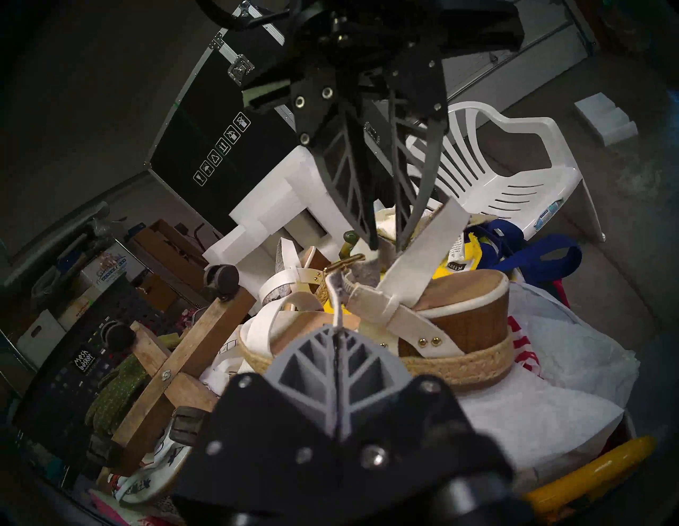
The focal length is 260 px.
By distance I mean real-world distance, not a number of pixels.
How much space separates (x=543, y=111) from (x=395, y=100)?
291.4cm

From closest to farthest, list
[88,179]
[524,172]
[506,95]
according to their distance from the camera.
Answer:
[524,172]
[88,179]
[506,95]

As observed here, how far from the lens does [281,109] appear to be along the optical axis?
1.064m

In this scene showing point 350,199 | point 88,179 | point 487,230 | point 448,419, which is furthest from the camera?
point 88,179

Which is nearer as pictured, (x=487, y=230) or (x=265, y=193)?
(x=487, y=230)

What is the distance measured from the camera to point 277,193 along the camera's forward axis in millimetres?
997

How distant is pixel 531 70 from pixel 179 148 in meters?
3.339

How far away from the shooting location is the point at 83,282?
5.137 ft

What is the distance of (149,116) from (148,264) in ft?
6.662

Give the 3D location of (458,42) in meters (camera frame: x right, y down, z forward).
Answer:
(0.054, -0.098, 0.098)

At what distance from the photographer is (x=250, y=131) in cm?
114.5

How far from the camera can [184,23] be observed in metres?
2.119

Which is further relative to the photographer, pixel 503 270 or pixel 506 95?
pixel 506 95

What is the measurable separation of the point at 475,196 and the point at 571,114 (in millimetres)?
1619

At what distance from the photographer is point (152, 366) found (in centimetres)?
34.0

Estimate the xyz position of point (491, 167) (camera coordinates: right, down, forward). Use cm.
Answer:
(127.7, -77.3, 201.3)

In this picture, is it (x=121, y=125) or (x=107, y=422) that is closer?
(x=107, y=422)

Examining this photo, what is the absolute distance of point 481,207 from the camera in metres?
1.065

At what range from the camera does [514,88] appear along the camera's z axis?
233.6 centimetres

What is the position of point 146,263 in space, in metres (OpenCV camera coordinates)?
(-1.760, 0.032, 2.191)

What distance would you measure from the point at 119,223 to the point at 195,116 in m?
1.753

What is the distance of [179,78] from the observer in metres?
2.553

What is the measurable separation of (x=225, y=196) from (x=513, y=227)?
1411 mm
